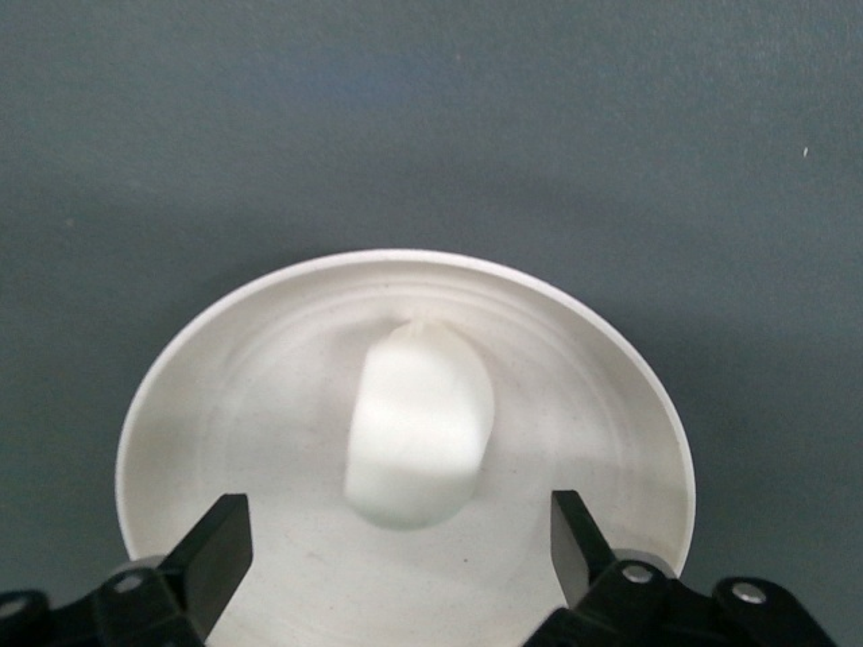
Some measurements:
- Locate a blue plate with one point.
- I can't answer that: there isn't a blue plate in the photo.
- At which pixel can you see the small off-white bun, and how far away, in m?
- (418,430), 0.184m
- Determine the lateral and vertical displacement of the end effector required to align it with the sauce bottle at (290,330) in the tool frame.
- I can't spot any sauce bottle.
